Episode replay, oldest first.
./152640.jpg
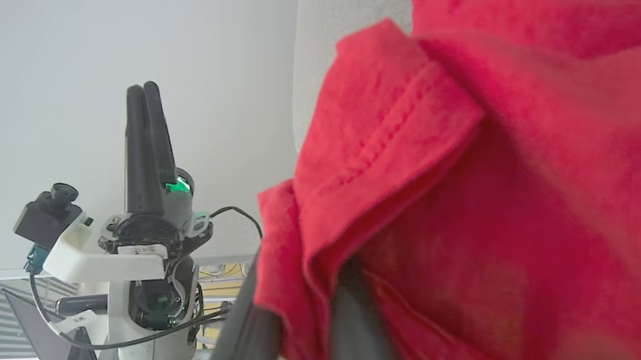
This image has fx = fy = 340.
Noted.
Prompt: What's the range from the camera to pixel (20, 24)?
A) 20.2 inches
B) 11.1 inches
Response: A

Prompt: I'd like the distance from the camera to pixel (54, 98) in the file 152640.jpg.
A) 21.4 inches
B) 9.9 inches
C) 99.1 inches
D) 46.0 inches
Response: A

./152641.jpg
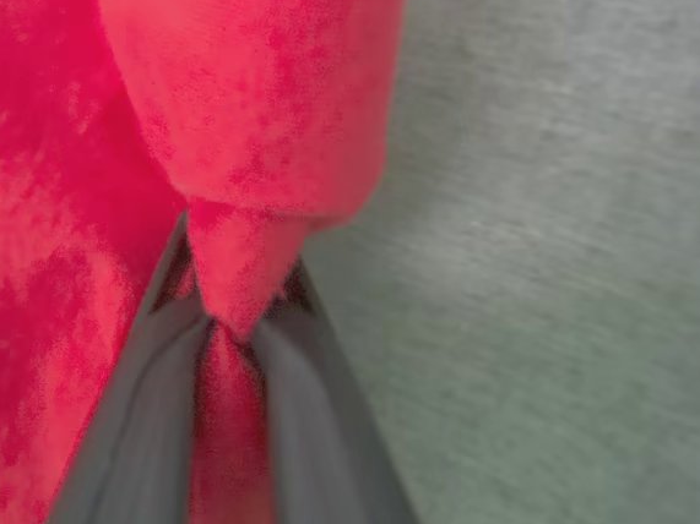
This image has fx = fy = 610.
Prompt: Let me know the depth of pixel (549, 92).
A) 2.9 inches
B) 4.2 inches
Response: B

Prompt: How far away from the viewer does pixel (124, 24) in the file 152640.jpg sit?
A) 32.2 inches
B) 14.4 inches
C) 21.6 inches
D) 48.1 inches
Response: C

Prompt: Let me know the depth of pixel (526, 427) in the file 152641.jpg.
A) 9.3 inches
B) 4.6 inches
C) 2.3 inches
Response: B

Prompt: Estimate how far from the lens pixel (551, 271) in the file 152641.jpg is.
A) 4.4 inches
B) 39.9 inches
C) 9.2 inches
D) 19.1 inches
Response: A

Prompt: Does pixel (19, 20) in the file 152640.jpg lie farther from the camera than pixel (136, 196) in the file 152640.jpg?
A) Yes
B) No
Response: A

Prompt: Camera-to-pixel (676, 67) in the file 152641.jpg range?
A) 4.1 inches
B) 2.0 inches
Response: A

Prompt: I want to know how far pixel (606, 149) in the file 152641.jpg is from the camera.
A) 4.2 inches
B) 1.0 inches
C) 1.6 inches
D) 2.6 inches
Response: A

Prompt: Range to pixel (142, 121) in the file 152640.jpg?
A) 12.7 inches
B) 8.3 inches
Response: B

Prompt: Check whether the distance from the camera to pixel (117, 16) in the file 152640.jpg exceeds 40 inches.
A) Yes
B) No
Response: B

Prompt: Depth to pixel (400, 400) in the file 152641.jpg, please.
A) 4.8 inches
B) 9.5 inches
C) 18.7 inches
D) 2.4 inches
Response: A

